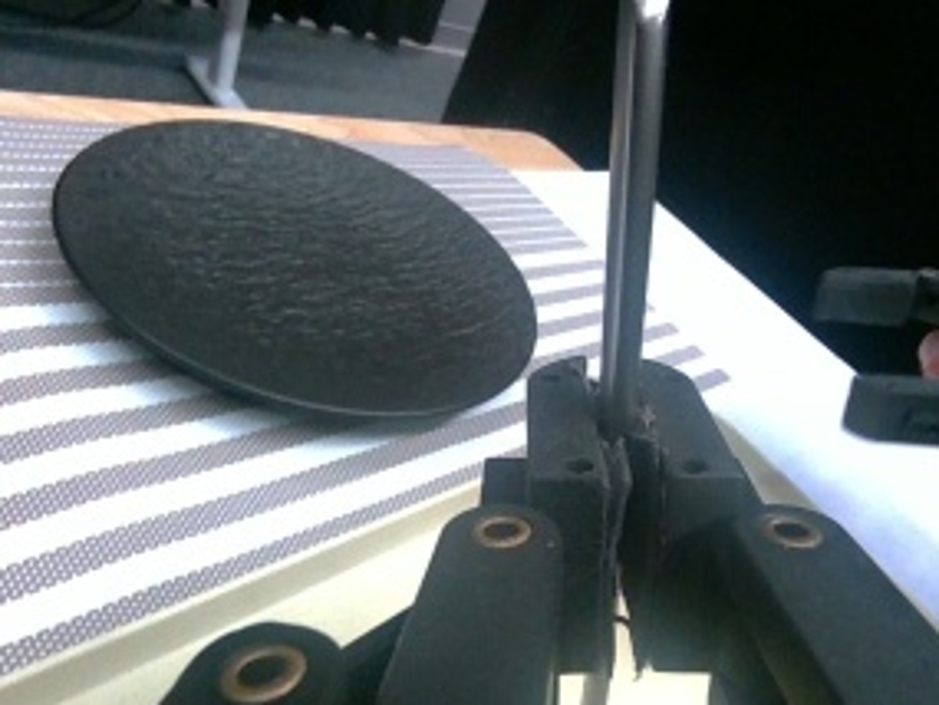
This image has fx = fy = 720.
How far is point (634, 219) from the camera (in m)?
0.083
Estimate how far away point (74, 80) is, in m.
1.509
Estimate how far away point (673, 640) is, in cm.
8.3
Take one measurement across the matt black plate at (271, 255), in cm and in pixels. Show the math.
True size ≈ 20.1 cm
Opposite edges: (58, 192), (530, 349)
Size in the image = √((530 − 58)² + (349 − 192)²) = 497 px
